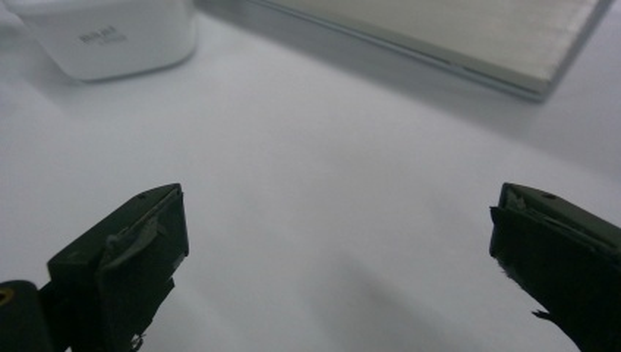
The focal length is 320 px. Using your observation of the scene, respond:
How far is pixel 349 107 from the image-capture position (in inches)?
8.39

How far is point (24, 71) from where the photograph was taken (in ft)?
0.87

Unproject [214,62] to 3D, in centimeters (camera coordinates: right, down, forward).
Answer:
(-7.7, -9.1, 25.6)

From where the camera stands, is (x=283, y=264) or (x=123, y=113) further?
(x=123, y=113)

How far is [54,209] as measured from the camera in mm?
177

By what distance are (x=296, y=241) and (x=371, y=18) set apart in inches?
7.67

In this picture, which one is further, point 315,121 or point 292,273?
point 315,121

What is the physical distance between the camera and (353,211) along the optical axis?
165 millimetres

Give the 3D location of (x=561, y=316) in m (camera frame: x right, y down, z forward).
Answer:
(0.055, 0.031, 0.070)

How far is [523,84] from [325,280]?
177 millimetres

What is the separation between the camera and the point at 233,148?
0.20m

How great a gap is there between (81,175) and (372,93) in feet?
0.63

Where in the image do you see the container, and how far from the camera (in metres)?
[110,34], 0.219 metres

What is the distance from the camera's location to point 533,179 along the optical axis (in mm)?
169

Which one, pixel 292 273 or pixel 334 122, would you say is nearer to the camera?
pixel 292 273

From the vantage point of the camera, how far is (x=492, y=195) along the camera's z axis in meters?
0.17

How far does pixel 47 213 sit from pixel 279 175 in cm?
13.0

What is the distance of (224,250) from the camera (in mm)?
157
